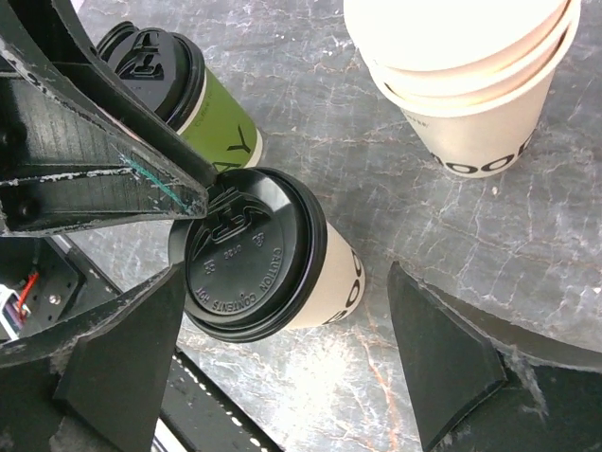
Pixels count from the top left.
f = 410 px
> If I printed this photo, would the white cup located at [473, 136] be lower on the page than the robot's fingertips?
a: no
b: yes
a
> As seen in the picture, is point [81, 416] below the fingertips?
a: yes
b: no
a
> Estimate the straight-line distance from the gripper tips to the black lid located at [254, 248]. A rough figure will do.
0.05 metres.
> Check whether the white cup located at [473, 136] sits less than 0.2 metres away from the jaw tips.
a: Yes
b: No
a
